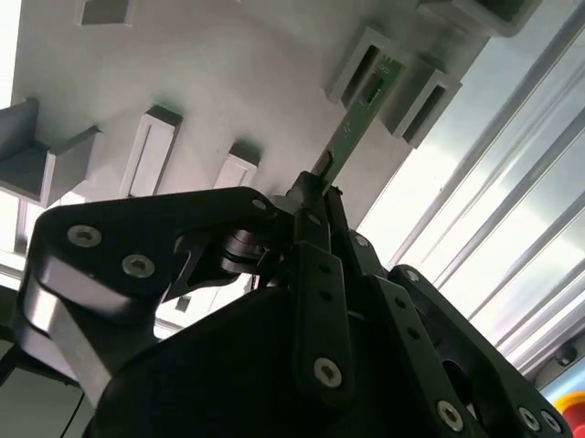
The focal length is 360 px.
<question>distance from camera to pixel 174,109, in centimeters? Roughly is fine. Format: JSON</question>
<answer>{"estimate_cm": 19}</answer>
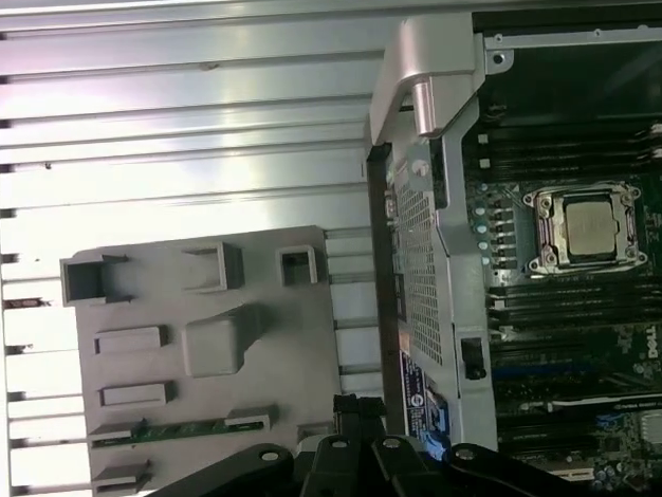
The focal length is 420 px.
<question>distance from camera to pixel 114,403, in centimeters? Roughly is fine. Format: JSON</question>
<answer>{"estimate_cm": 34}</answer>
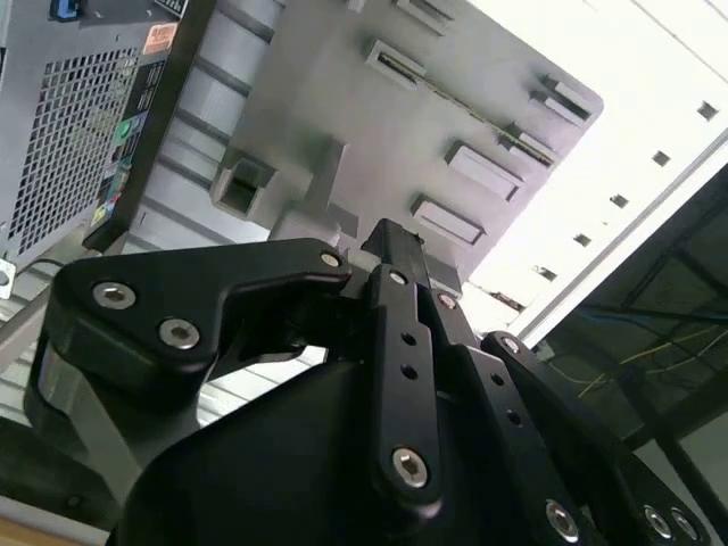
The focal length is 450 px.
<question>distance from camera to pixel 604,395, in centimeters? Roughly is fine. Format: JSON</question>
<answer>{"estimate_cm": 152}</answer>
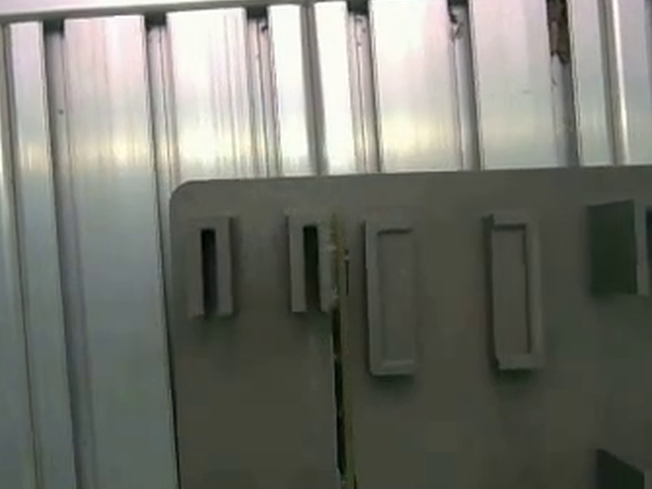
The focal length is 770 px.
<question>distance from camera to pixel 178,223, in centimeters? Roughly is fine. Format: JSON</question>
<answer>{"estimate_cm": 29}</answer>
